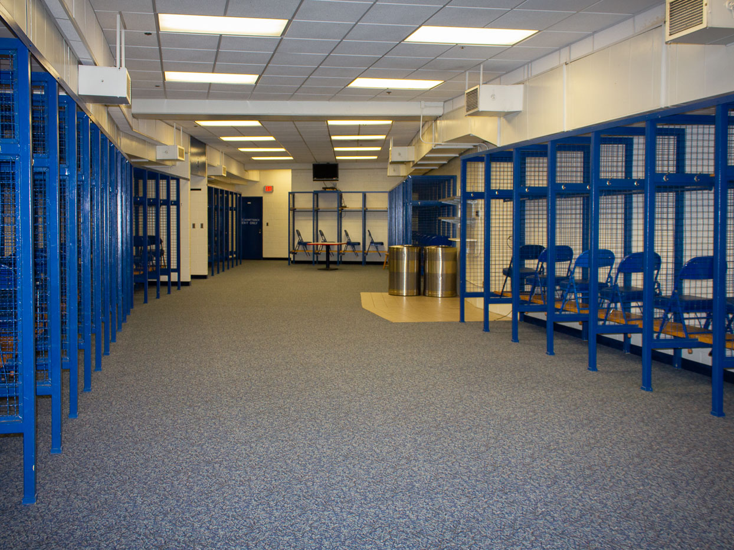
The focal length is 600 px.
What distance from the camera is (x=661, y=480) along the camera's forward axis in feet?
8.76

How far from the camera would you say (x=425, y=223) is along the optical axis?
13010mm

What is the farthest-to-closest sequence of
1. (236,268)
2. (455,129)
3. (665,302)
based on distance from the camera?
(236,268) → (455,129) → (665,302)

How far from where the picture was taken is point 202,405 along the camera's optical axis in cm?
375

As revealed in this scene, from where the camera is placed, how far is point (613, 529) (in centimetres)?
225

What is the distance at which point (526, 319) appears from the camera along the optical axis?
748cm

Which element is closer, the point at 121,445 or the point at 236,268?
the point at 121,445

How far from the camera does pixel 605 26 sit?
5575 millimetres

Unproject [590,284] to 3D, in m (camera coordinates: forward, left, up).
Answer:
(4.75, -1.77, -0.07)

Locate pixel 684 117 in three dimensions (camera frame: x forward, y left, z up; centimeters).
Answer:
(418, -221, 110)

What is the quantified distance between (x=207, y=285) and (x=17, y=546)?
988 cm

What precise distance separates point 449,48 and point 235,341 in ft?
12.5

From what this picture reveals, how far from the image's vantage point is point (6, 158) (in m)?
2.41

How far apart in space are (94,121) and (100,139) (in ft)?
0.98

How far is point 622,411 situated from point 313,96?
22.3ft

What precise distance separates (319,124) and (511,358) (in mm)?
7081

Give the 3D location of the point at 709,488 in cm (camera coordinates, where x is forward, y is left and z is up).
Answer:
(258, -147, -92)

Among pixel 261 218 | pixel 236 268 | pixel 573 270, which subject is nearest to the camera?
pixel 573 270

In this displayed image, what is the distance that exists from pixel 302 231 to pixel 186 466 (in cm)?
1605

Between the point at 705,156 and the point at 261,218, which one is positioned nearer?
the point at 705,156

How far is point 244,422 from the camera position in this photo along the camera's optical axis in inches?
135

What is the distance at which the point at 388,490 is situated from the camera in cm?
257
